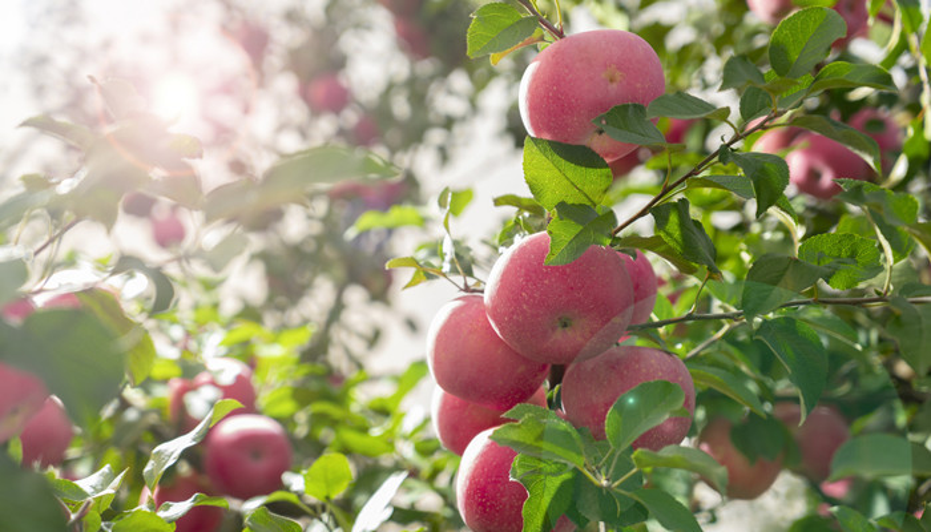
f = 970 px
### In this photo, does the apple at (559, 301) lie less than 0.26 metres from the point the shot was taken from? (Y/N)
N.

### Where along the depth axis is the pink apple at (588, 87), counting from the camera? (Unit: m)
Around 0.510 metres.

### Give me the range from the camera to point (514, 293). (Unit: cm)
The camera is 51.0 centimetres from point (514, 293).

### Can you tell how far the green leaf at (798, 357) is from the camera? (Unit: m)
I'd estimate 0.492 metres.

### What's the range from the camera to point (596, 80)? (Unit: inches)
20.1 inches.

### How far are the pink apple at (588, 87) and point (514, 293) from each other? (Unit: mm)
approx 115 millimetres

